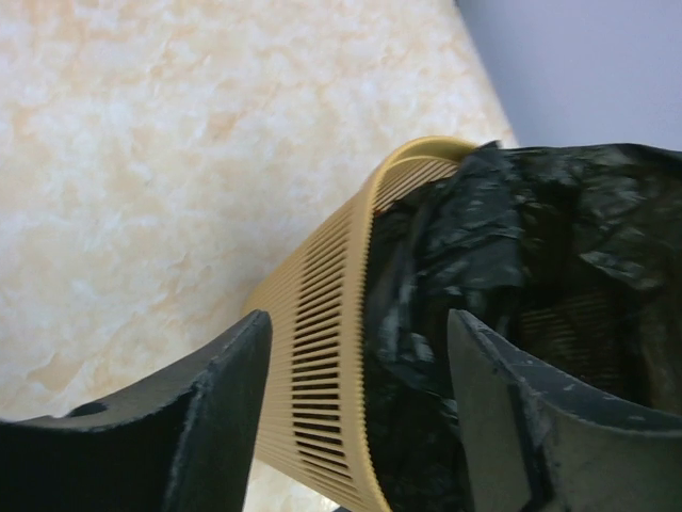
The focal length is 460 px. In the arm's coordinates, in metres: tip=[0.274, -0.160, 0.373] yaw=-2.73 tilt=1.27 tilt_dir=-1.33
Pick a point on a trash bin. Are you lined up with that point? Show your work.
Trash bin: at (311, 437)
Spot straight below the gripper: (174, 387)
Gap right in the image: about 0.041 m
Gap up in the image: about -0.040 m
Image right, in the arm's axes = (cos(yaw), sin(yaw)) = (cos(-2.73), sin(-2.73)) = (-0.916, -0.400)
Image up, in the arm's axes = (-sin(yaw), cos(yaw)) = (0.400, -0.916)
Move = gap right * image right + gap up * image up = 0.041 * (-0.916, -0.400) + (-0.040) * (0.400, -0.916) = (-0.054, 0.020) m
Target = tip + move = (0.274, -0.160) + (-0.054, 0.020) = (0.220, -0.140) m
Distance to move = sqrt((-0.054)^2 + 0.020^2) = 0.058 m
Lined up (within 0.02 m)? 0.058 >= 0.02, so no
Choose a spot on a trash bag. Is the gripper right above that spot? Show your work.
Trash bag: at (544, 240)
Spot straight below the gripper: (174, 387)
Gap right in the image: about 0.170 m
Gap up in the image: about 0.081 m
Image right, in the arm's axes = (cos(yaw), sin(yaw)) = (cos(-2.73), sin(-2.73)) = (-0.916, -0.400)
Image up, in the arm's axes = (-sin(yaw), cos(yaw)) = (0.400, -0.916)
Move = gap right * image right + gap up * image up = 0.170 * (-0.916, -0.400) + 0.081 * (0.400, -0.916) = (-0.123, -0.142) m
Target = tip + move = (0.274, -0.160) + (-0.123, -0.142) = (0.151, -0.302) m
Distance to move = sqrt((-0.123)^2 + (-0.142)^2) = 0.188 m
Lined up (within 0.02 m)? 0.188 >= 0.02, so no
